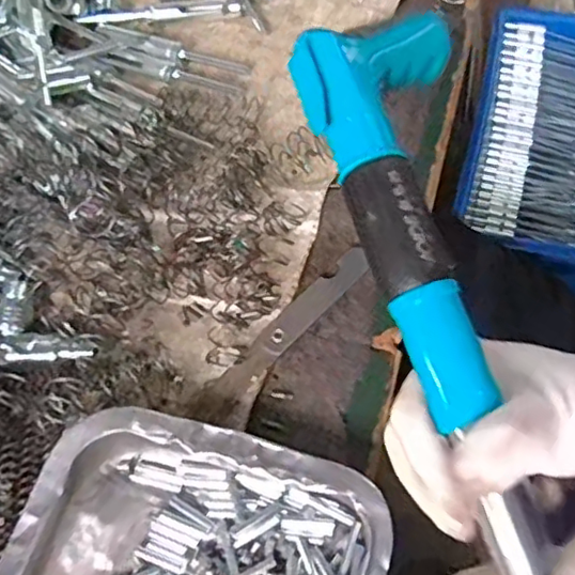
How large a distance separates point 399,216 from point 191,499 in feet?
0.673

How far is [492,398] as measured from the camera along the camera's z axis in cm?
24.6

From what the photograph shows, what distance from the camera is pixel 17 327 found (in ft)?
1.403

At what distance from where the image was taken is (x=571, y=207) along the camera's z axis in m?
0.713

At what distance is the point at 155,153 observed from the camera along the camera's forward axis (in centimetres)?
45.5

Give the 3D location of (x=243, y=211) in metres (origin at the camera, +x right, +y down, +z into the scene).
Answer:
(-0.027, -0.053, 0.425)

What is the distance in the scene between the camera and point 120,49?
0.507m

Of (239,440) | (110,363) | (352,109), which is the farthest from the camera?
(110,363)

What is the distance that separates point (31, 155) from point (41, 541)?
9.55 inches

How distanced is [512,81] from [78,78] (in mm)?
507

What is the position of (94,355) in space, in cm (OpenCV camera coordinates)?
(-11.3, 3.8, 41.2)

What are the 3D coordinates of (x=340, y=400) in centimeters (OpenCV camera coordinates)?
(3.4, 6.6, 38.4)

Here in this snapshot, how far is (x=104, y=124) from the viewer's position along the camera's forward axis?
18.54 inches

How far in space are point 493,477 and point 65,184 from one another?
34.1cm

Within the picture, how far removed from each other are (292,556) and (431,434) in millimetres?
134

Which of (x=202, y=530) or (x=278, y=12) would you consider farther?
(x=278, y=12)

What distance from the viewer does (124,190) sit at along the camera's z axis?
444 mm

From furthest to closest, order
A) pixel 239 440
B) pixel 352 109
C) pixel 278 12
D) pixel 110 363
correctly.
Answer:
pixel 278 12 → pixel 110 363 → pixel 239 440 → pixel 352 109

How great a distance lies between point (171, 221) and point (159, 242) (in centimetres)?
1.6

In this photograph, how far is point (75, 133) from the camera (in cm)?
46.6

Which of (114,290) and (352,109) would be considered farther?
(114,290)

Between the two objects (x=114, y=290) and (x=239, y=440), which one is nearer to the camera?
(x=239, y=440)

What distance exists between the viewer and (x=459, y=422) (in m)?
0.249
